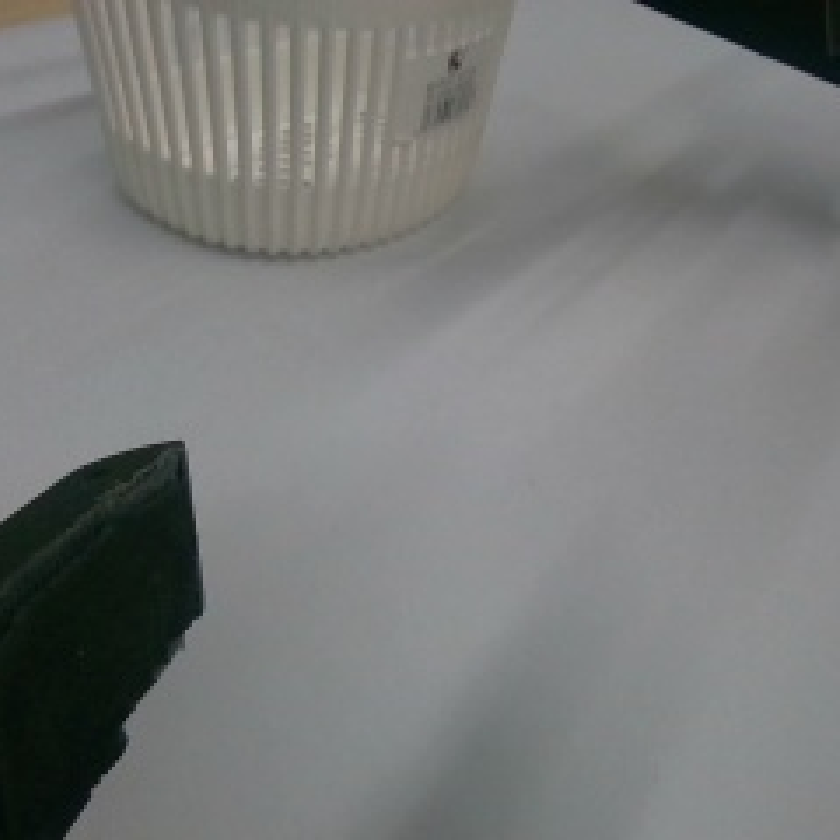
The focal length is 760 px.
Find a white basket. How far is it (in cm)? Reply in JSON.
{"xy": [292, 110], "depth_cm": 22.9}
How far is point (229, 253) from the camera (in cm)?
27.2
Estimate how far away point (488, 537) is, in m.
0.211
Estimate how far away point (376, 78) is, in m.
0.234
